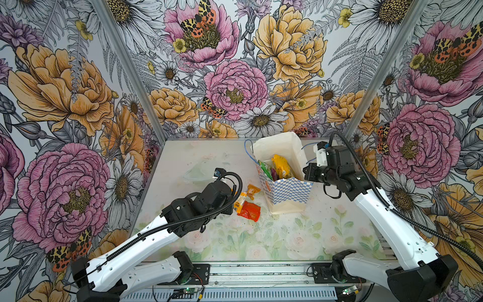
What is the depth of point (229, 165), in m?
1.088
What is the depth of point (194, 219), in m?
0.441
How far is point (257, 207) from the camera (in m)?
0.917
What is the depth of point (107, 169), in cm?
76.9
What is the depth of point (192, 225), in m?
0.462
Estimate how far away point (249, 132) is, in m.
1.235
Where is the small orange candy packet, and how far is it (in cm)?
(252, 189), 97.5 cm
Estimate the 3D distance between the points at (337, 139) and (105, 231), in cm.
133.6
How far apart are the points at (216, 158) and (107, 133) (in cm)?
53.0
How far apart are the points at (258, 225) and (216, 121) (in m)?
0.641
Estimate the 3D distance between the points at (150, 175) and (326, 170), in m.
0.948
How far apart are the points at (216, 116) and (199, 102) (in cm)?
12.8
